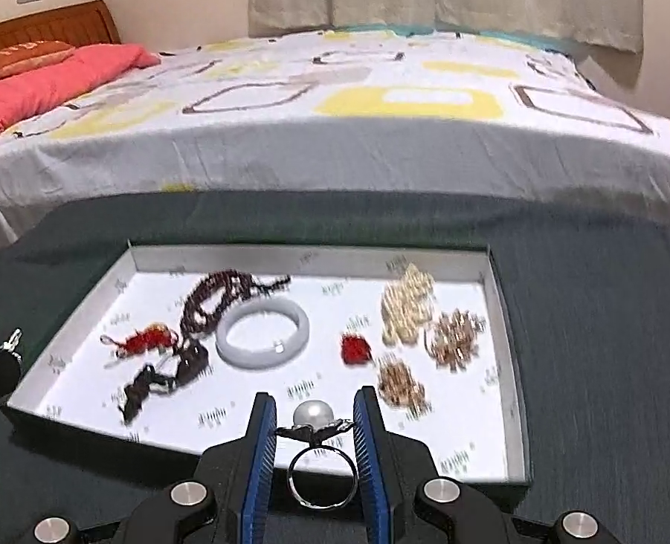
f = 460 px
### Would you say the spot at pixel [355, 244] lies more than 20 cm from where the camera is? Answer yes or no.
Yes.

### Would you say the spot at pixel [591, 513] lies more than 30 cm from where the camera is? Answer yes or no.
No.

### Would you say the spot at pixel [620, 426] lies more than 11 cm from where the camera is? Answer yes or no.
Yes.

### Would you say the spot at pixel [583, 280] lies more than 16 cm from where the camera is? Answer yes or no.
Yes.

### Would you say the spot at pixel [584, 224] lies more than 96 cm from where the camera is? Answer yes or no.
No.

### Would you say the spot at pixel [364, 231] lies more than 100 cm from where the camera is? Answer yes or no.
No.

